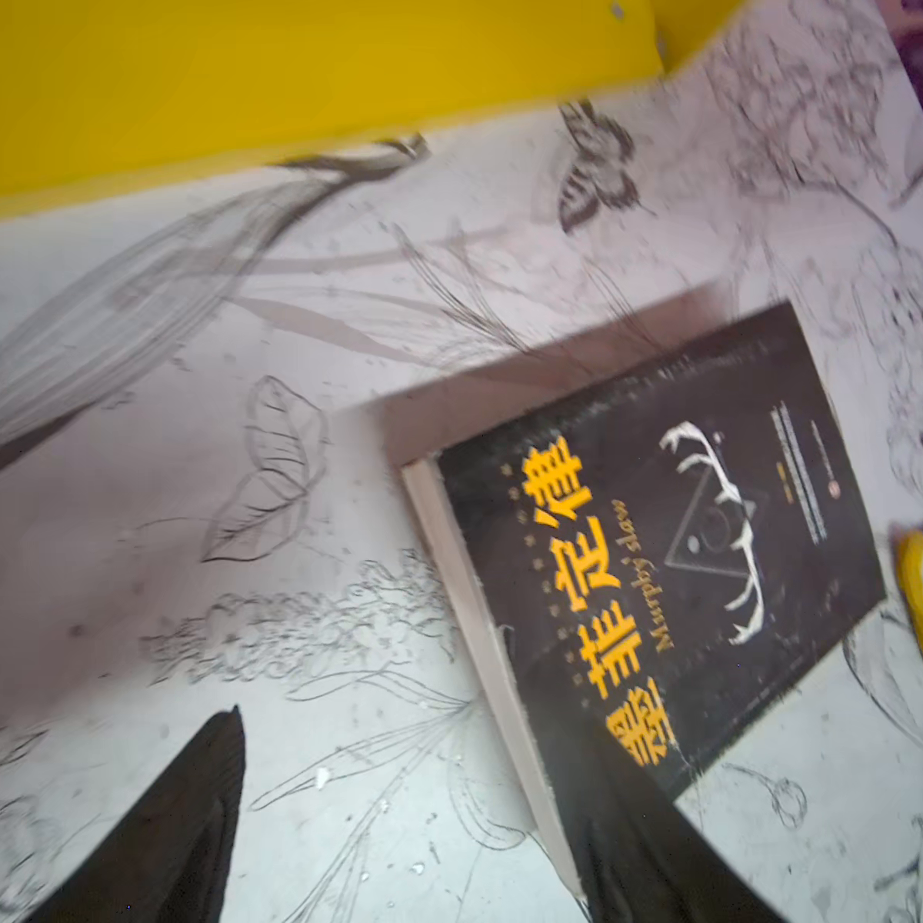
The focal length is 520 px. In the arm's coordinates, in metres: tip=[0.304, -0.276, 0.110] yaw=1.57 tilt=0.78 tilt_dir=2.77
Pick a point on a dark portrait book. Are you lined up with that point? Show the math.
Dark portrait book: at (645, 527)
Spot straight below the gripper: (305, 676)
Offset right in the image ≈ 0.125 m
Offset up in the image ≈ 0.049 m
Image right, in the arm's axes = (cos(yaw), sin(yaw)) = (cos(1.57), sin(1.57)) = (0.001, 1.000)
Image up, in the arm's axes = (-sin(yaw), cos(yaw)) = (-1.000, 0.001)
Move = offset right × image right + offset up × image up = 0.125 × (0.001, 1.000) + 0.049 × (-1.000, 0.001) = (-0.049, 0.125) m
Target = tip + move = (0.304, -0.276) + (-0.049, 0.125) = (0.255, -0.151) m
Distance to move = √((-0.049)² + 0.125²) = 0.134 m
Lined up (within 0.02 m)? 0.134 ≥ 0.02, so no
